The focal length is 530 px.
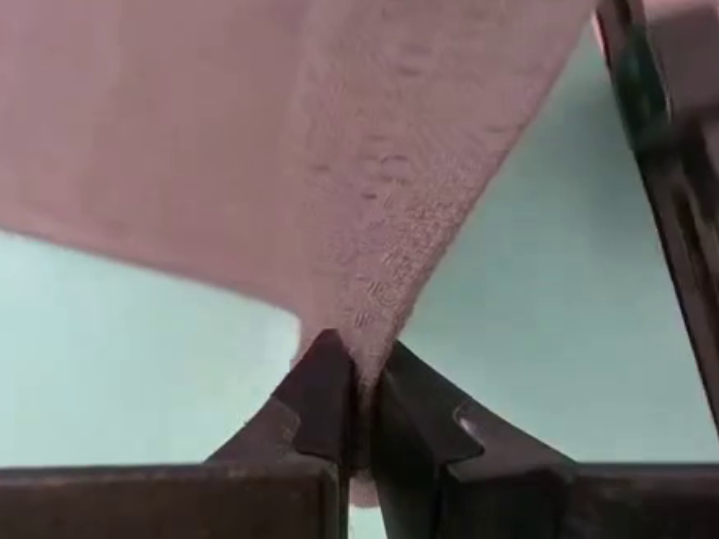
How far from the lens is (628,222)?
26.2 cm

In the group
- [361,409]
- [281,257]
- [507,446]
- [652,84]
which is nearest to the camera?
[507,446]

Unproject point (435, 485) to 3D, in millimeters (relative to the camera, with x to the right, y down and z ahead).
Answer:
(9, 25, 62)

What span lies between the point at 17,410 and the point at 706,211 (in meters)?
0.40

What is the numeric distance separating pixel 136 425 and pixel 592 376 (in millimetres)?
249

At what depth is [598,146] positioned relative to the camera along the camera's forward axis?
27.1 centimetres

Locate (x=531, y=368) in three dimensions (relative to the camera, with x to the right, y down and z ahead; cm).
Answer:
(8.1, 4.7, 26.1)

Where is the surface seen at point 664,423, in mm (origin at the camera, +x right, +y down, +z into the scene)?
(132, 67, 244)

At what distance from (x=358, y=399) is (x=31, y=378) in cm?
32.6

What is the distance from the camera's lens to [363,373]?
3.52 inches

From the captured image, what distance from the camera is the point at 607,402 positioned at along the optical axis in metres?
0.25

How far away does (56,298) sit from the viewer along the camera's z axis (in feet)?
1.10

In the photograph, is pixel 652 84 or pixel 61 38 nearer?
pixel 652 84

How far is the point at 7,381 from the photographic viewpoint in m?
0.33

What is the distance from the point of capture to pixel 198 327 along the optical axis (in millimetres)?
305

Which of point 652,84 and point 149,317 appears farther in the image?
point 149,317

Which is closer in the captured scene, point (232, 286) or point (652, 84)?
point (652, 84)

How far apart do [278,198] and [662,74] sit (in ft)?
0.62

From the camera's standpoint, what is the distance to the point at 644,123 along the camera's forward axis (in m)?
0.24

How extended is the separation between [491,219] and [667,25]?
0.351 ft

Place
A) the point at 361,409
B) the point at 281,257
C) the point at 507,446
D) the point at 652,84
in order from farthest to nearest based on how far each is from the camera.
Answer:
the point at 281,257 → the point at 652,84 → the point at 361,409 → the point at 507,446

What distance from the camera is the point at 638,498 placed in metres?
0.04

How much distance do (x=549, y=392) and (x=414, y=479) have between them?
206 mm
